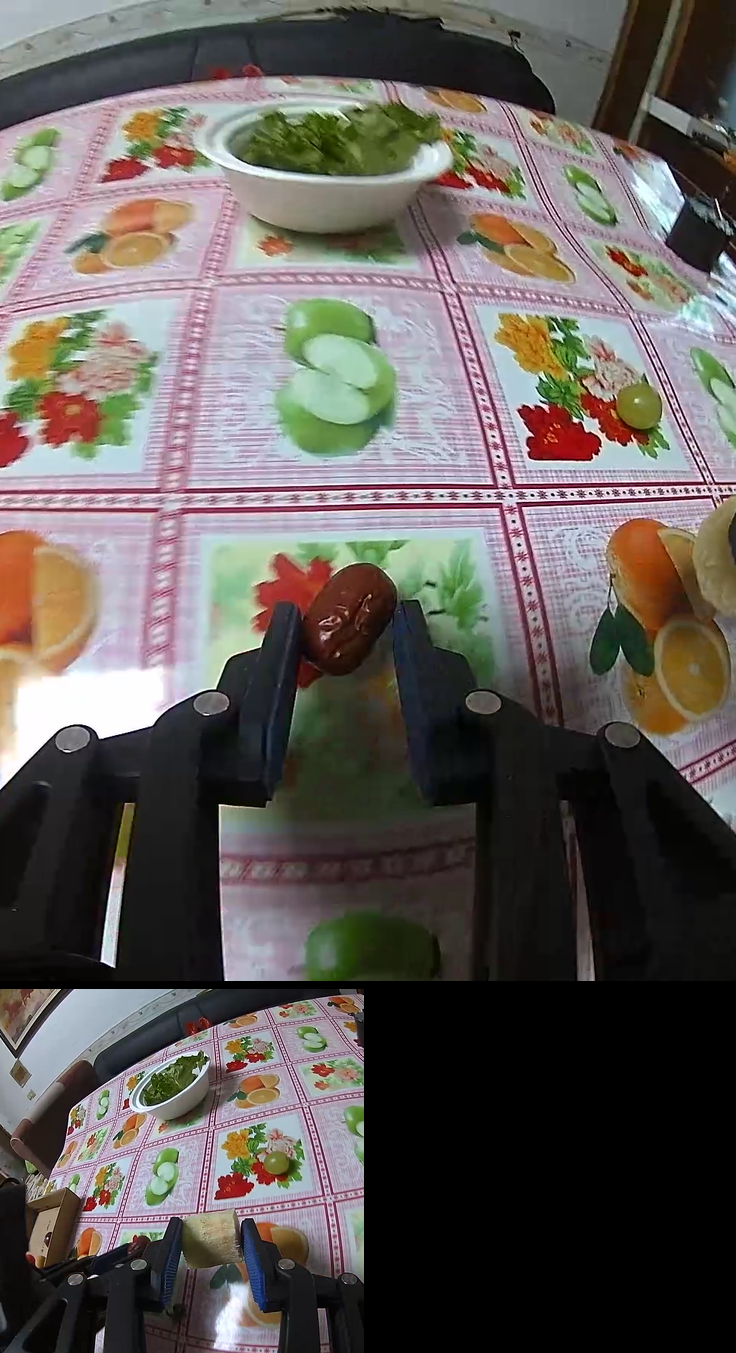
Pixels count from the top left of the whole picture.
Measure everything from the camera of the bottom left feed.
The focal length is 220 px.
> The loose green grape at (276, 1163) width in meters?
0.024m
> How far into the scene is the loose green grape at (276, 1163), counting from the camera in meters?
0.190m
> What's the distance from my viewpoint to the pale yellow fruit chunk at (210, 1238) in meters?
0.110m
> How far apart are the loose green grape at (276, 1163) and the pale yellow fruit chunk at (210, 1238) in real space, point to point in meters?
0.108m
